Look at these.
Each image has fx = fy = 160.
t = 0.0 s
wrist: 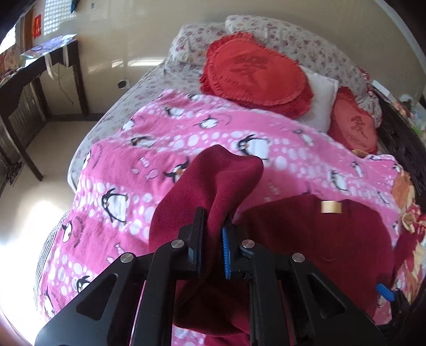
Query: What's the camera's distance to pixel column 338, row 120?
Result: 60.3 cm
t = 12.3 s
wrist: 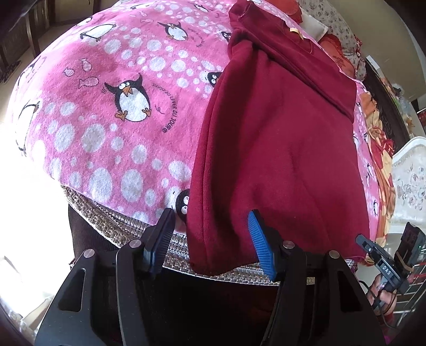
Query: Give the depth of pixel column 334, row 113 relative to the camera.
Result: 26.0 cm
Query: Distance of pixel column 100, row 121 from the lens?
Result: 10.4 cm
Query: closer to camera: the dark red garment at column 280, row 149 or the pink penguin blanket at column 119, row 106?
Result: the pink penguin blanket
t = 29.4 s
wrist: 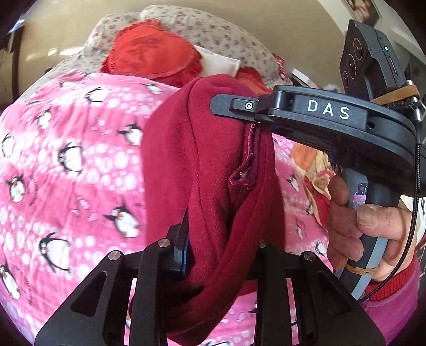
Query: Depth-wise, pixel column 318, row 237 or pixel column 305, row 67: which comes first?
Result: pixel column 318, row 237
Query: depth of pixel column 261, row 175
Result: 9.9 cm
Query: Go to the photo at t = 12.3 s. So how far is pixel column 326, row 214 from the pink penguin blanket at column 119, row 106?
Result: 25.8 cm
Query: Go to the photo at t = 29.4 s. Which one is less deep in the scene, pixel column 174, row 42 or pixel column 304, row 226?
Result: pixel column 304, row 226
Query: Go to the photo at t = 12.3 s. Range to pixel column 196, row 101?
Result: 15.4 cm
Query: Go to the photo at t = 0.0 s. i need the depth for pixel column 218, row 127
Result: 28.0 cm
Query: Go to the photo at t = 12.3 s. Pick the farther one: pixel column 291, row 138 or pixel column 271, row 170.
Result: pixel column 291, row 138
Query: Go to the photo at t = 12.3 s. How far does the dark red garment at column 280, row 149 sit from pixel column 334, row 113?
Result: 23.6 cm
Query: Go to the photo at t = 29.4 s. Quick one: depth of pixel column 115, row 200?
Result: 20.3 cm
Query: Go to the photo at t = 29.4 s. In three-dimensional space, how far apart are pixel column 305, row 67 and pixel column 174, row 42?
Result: 134.2 cm
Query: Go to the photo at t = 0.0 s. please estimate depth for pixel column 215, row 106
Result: 44.2 cm
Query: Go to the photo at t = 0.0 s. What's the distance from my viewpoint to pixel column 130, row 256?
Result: 6.5 cm
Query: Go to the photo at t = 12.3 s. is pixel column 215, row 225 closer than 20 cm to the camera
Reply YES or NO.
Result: YES
